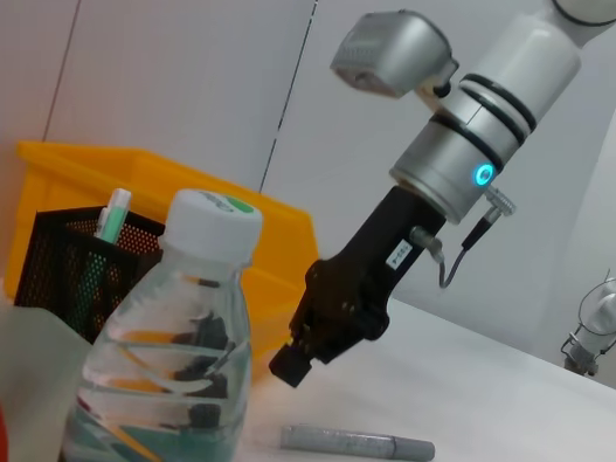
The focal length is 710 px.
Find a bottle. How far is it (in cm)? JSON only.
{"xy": [165, 383], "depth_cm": 23.2}
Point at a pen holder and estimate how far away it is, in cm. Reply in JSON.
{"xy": [78, 275], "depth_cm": 40.4}
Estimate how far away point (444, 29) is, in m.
0.873
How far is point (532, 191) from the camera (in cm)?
85.5
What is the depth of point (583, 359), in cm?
198.4
